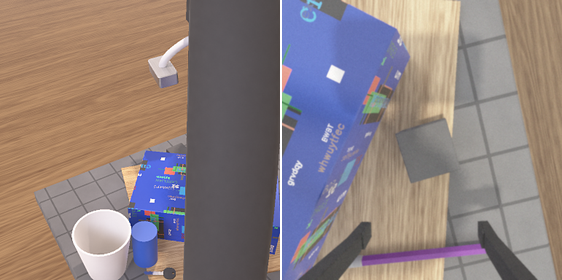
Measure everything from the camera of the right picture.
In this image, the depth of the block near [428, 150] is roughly 17.0 cm.
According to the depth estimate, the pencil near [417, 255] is 21.0 cm from the camera.
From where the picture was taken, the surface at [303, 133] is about 14.1 cm away.
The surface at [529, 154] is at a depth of 20.5 cm.
